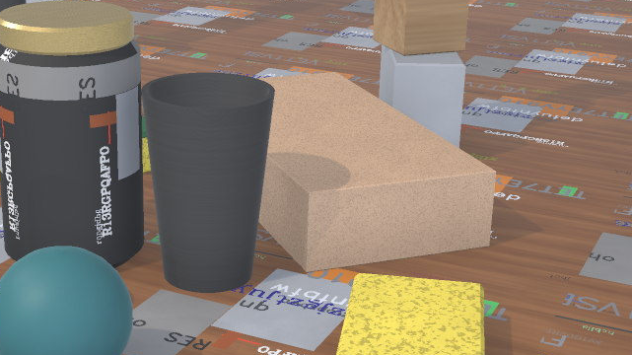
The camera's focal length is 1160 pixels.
[request] Which object lies further away from the lens, the box at pixel x=365, y=179 or point x=422, y=97?
[reply] Point x=422, y=97.
[request] The jar at pixel x=69, y=128 and the ball at pixel x=60, y=318: which of them is farther from the lens?
[reply] The jar.
[request] the depth at the cup at pixel x=207, y=174?
[reply] 24.1 inches.
[request] How much distance separates the camera from point x=144, y=61?
[reply] 43.9 inches.
[request] Measure how far the jar at pixel x=69, y=128 and the box at pixel x=365, y=179 are from each other.
[reply] 6.8 inches.
[request] Estimate the distance that separates the ball at pixel x=60, y=318 and the cup at pixel x=207, y=174.
[reply] 5.3 inches.
[request] Need the farther of point x=438, y=200 and point x=254, y=35 from the camera.
[reply] Point x=254, y=35.
[request] Judging from the image, how far is point x=438, y=200 from point x=144, y=61?
[reply] 19.7 inches.
